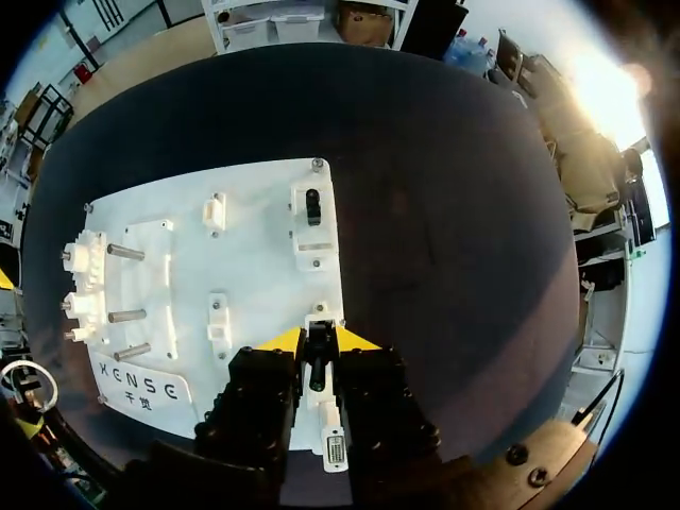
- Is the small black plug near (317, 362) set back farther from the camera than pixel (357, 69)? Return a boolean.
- False
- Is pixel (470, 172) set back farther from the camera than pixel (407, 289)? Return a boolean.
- True
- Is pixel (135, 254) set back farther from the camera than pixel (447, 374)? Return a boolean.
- False
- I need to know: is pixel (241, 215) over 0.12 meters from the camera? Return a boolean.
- True
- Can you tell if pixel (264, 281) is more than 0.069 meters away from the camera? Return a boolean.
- True
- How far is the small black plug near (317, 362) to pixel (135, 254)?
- 0.166 meters.
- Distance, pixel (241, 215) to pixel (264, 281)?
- 0.055 meters.
